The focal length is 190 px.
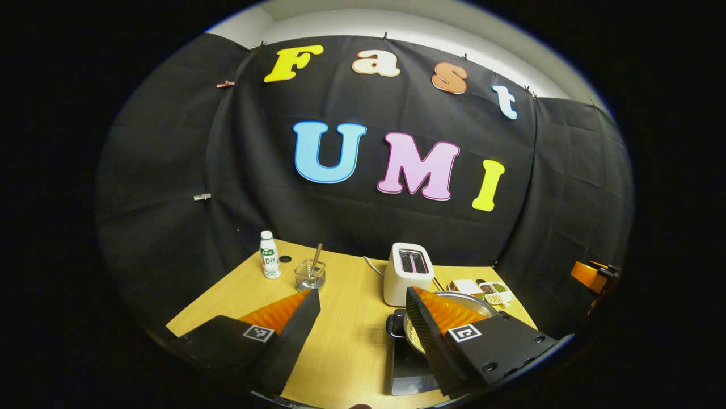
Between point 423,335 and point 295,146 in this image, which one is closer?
point 423,335

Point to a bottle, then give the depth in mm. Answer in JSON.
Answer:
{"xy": [269, 255], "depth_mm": 532}

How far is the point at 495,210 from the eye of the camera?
2.760 ft

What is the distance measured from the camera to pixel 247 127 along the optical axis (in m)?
0.719

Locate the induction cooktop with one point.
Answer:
(409,372)

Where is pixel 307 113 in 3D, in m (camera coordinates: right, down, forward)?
(-0.284, -0.512, 0.727)

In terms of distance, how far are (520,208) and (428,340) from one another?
3.865 ft

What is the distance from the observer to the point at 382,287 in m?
0.637

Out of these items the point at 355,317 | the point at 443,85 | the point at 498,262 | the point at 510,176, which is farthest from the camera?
the point at 498,262

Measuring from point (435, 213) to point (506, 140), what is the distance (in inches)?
24.94

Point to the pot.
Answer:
(476, 301)

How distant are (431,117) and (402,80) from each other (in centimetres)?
25.6

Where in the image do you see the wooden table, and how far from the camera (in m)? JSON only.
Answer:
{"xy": [346, 346], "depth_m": 0.343}

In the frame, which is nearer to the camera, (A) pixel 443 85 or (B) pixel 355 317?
(B) pixel 355 317

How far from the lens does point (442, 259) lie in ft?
3.089

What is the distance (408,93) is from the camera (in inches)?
26.85

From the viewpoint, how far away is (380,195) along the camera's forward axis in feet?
2.760

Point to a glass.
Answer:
(309, 274)

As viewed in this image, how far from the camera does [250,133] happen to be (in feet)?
2.402

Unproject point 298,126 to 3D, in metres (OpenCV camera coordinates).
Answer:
(-0.328, -0.443, 0.748)

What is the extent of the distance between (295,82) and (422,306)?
106.9cm

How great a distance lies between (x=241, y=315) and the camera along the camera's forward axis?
34.3 centimetres
